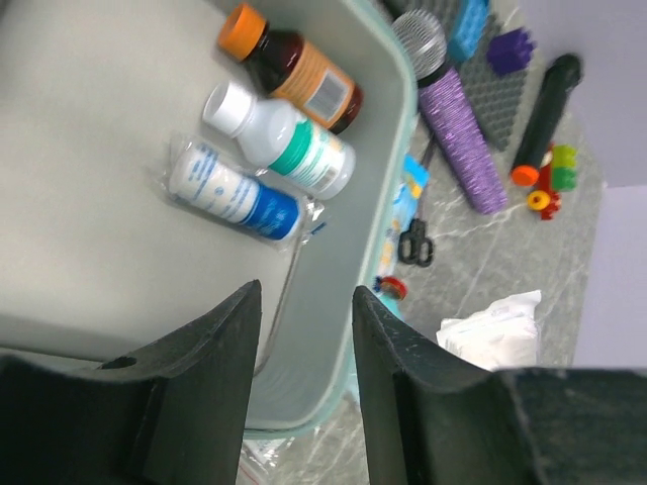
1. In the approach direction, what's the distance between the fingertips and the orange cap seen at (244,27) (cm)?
~16cm.
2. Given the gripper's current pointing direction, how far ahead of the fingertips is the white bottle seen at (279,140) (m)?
~0.12m.
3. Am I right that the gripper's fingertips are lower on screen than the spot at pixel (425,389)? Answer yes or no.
No.
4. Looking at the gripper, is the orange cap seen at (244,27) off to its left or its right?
Left.
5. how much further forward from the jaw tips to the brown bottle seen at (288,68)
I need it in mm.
~161mm.
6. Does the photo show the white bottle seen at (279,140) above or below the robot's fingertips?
Above.
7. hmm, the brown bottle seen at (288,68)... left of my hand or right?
Left.
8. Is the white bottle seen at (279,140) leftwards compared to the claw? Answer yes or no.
Yes.
